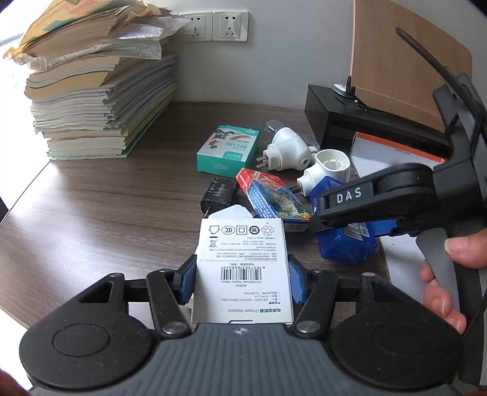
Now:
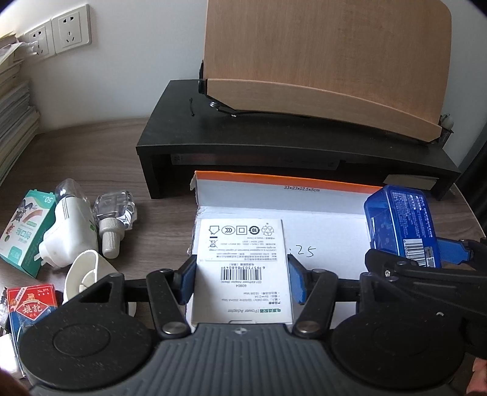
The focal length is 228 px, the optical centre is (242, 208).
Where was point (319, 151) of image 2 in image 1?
[409, 133]
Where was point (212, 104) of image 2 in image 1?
[356, 100]
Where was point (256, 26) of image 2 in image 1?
[376, 62]
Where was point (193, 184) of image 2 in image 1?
[354, 140]
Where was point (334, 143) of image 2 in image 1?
[414, 131]
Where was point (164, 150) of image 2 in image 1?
[342, 117]
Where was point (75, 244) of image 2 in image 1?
[304, 151]
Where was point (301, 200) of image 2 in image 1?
[402, 159]
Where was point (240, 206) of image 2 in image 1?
[372, 159]
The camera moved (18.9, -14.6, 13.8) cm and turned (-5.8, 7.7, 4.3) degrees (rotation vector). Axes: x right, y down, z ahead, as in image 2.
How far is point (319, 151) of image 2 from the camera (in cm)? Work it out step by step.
In image 1: (409, 133)
Lens distortion: too large to triangulate
Estimated depth ≈ 22.5 cm
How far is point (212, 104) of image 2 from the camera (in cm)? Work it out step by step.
In image 1: (356, 100)
Lens distortion: too large to triangulate
Estimated depth ≈ 23.3 cm
